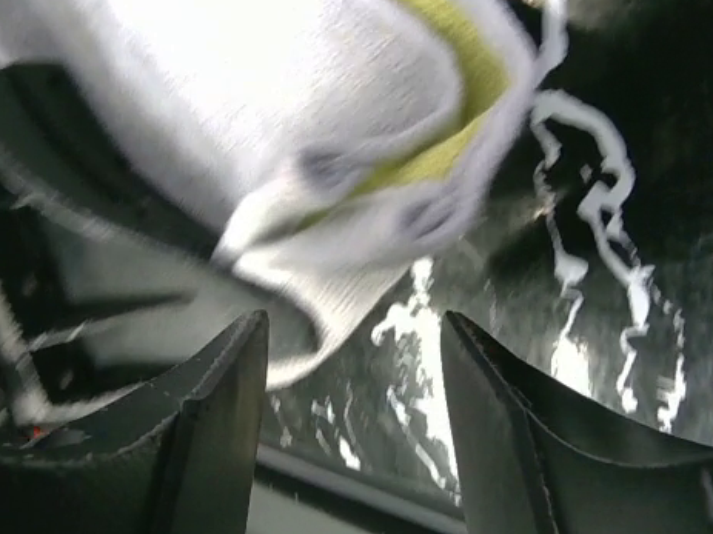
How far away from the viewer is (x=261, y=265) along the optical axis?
173 millimetres

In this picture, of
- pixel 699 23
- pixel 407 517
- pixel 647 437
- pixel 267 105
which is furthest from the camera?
pixel 407 517

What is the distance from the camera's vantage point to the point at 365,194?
14.6 cm

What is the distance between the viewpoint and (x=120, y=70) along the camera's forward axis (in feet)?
0.581

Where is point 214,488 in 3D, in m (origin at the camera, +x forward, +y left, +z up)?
(0.095, 0.022, -0.035)

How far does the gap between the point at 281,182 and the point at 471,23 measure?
0.065 meters

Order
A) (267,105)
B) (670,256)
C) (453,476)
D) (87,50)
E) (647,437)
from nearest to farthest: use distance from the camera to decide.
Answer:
(647,437), (670,256), (267,105), (87,50), (453,476)

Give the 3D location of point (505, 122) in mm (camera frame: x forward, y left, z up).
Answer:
(125, -31, 30)

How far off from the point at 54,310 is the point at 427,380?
11.1 centimetres

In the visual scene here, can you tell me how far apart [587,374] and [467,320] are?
39mm

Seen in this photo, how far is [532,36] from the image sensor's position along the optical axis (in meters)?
0.114

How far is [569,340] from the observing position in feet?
0.485

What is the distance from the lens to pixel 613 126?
0.375ft

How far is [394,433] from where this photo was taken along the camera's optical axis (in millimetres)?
212

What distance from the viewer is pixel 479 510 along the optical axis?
0.346 feet

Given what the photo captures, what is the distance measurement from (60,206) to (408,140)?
93 millimetres

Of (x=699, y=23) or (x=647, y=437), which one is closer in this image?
(x=647, y=437)

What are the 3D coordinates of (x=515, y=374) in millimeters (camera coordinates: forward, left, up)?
(101, -26, -18)

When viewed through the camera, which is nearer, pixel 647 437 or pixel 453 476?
pixel 647 437

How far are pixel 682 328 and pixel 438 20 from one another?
0.083m

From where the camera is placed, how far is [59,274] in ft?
0.560

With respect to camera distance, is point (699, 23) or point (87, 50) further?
point (87, 50)

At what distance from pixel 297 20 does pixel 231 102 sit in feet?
0.108
